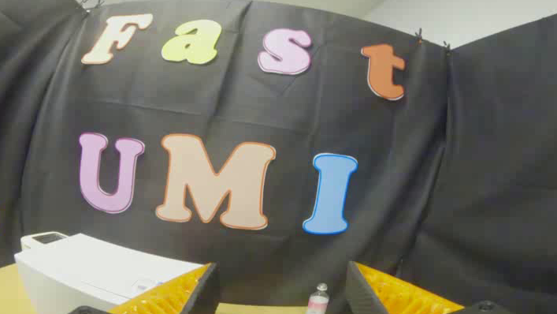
So how far away from us is the spot at pixel x=284, y=140 in this picture?
83.9 centimeters.
Distance of the spot at pixel x=68, y=177 from camera < 33 centimeters?
No.
please estimate depth for the spot at pixel x=258, y=142
82.8 centimeters.
